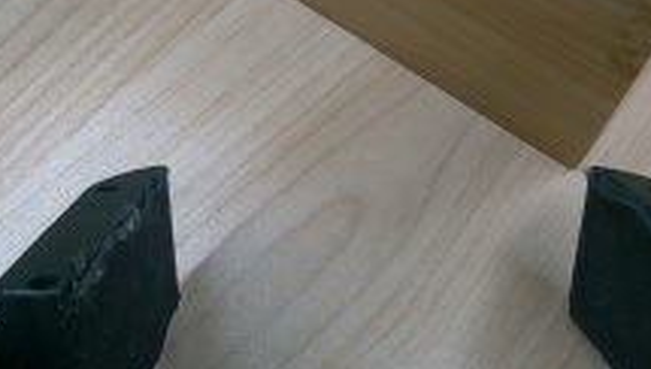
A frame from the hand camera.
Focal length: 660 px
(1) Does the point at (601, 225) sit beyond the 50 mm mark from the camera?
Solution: yes
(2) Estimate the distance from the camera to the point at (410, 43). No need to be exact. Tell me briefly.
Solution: 120 mm.
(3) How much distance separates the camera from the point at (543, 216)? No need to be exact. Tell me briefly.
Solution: The point at (543, 216) sits about 110 mm away.
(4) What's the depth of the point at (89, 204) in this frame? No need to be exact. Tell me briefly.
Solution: 81 mm or so.
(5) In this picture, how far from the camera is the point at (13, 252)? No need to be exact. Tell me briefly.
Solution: 107 mm.
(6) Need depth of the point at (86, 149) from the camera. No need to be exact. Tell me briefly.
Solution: The depth is 117 mm.
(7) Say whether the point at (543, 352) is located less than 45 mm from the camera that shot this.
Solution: no
